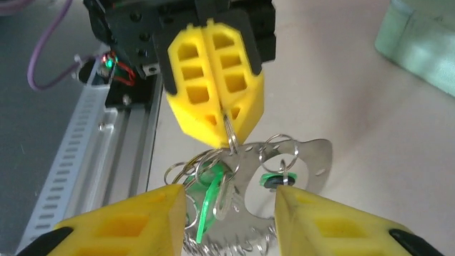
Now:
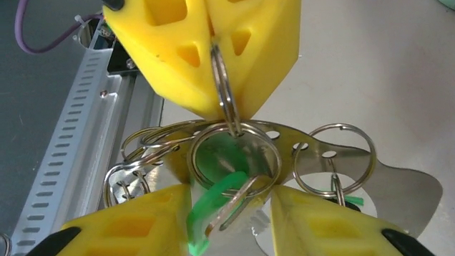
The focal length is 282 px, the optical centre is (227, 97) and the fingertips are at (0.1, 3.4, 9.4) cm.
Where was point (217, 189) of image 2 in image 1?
[211, 188]
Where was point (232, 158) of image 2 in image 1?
[220, 163]
